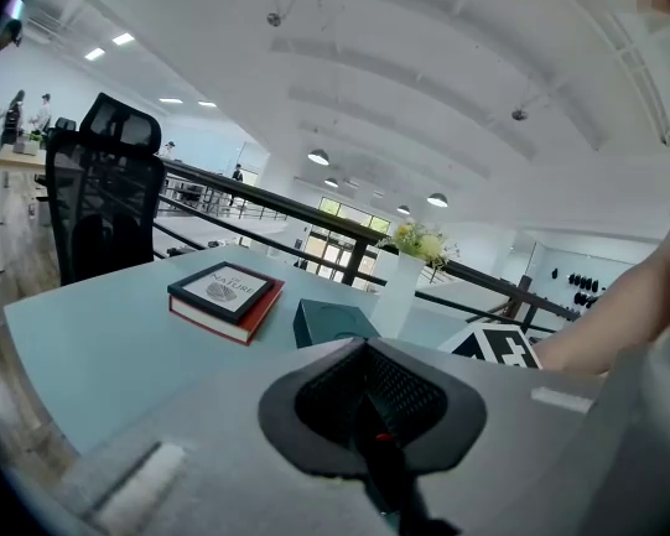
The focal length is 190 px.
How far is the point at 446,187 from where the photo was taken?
4940 mm

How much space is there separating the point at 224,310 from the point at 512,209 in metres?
5.34

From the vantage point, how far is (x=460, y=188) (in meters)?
4.67

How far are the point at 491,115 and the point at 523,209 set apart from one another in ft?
7.46

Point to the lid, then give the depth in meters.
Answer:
[330, 322], 0.362 meters

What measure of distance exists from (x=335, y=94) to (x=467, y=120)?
2.85 meters

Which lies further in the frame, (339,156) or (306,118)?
(339,156)

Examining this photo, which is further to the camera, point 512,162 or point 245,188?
point 512,162

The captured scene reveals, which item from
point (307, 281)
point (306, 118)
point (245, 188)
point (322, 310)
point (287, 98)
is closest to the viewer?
point (322, 310)

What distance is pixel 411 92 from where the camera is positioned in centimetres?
233.2

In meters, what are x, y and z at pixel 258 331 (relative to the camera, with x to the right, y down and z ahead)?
(-0.157, 0.129, 0.368)

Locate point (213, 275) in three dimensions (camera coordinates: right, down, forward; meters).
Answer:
(-0.281, 0.021, 0.405)

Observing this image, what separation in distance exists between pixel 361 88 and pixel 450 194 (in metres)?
4.25

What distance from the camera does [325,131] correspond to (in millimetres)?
4592

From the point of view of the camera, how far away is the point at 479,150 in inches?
111.16

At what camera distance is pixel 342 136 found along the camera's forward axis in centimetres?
456.1

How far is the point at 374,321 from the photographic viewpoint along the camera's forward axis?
49.1 cm

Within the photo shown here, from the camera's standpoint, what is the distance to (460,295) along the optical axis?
238.1 centimetres
